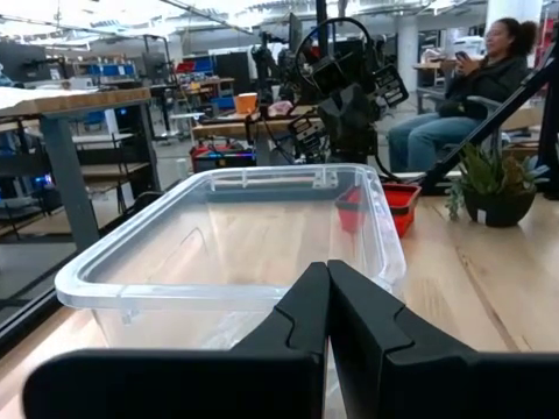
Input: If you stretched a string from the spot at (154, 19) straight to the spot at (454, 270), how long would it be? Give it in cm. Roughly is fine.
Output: 486 centimetres
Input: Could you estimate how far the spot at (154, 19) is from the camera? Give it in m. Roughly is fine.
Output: 4.42 metres
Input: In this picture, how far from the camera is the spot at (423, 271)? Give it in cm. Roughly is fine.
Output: 47 centimetres
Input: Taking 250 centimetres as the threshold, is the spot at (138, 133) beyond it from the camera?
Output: Nope
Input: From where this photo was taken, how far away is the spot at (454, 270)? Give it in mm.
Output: 464 millimetres
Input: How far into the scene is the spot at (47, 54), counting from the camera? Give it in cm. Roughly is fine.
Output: 448 centimetres
